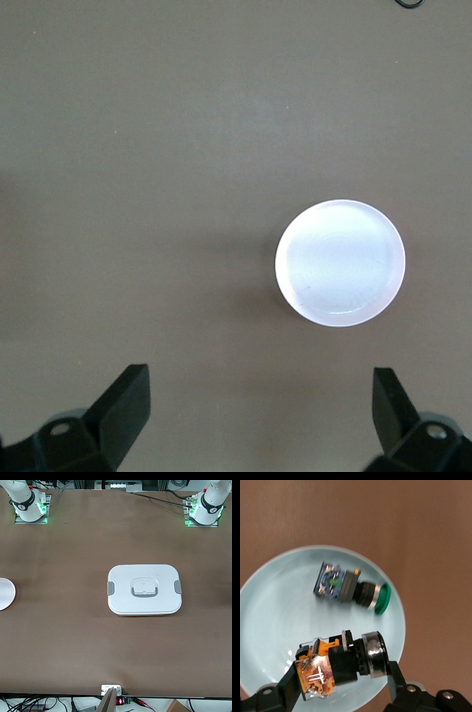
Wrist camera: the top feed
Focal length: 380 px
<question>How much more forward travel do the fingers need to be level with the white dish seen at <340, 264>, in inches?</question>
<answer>15.4 in.</answer>
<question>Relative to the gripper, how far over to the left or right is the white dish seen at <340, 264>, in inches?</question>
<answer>Roughly 3.5 in to the right for the white dish seen at <340, 264>.</answer>
